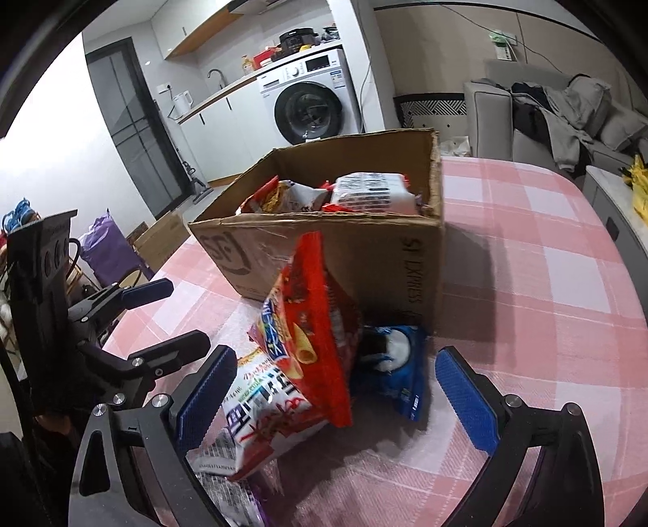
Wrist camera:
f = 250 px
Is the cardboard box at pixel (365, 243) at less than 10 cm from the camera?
no
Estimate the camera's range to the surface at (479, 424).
around 6.3 cm
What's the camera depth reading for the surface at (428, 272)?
around 14.3 cm
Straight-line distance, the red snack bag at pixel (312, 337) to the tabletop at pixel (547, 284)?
around 24.2 cm
